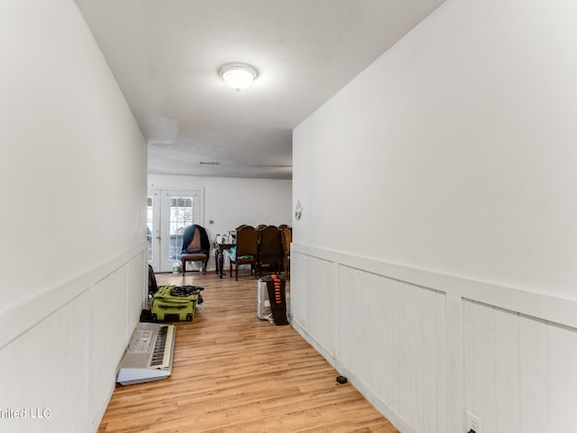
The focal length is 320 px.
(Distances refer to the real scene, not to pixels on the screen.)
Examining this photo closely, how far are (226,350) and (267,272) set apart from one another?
4.19 metres

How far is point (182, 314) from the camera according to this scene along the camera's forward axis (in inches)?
148

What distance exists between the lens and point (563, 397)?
1.07 metres

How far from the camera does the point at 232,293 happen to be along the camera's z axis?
17.1 feet

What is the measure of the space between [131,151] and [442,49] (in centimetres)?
279

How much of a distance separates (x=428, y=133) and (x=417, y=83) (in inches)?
11.8

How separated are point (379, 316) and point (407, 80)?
4.75 ft

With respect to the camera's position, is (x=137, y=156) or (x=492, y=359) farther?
(x=137, y=156)

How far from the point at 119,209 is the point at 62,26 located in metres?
1.43

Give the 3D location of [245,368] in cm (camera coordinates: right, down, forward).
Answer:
(-35, 125, 260)

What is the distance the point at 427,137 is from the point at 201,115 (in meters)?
2.29

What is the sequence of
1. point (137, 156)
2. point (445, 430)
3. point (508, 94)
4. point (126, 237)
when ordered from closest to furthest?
point (508, 94), point (445, 430), point (126, 237), point (137, 156)

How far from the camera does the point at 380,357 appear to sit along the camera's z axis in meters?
2.03

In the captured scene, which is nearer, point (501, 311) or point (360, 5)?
point (501, 311)

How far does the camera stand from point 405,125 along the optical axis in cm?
182

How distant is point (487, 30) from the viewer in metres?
1.32

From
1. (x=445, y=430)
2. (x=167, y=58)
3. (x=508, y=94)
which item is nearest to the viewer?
(x=508, y=94)

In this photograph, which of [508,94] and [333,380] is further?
[333,380]

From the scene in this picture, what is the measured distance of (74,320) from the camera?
4.90 feet

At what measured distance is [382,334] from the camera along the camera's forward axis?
2.01 meters

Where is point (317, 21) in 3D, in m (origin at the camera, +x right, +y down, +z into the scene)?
(0.16, -1.04, 1.69)

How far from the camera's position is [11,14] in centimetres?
98

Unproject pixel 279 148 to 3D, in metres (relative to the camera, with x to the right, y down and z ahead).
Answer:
(-0.13, -0.99, 4.61)
